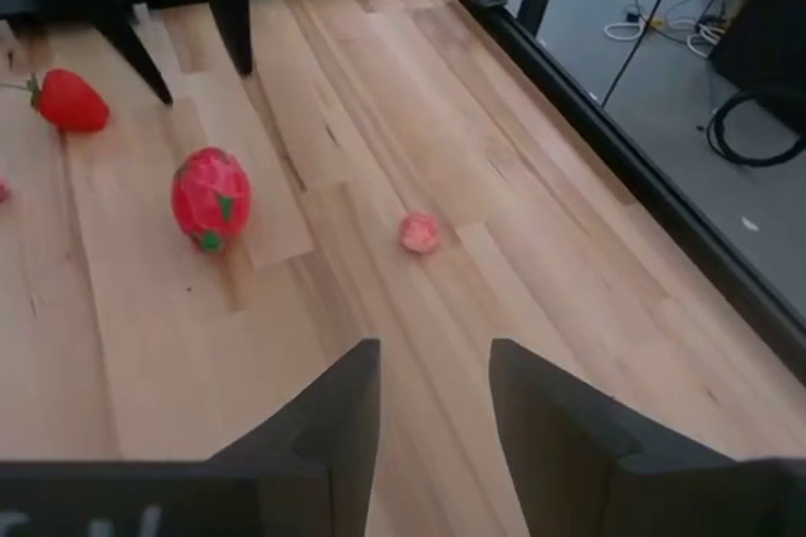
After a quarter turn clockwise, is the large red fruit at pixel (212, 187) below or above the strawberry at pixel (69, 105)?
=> Below
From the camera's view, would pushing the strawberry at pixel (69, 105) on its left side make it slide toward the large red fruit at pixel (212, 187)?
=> Yes
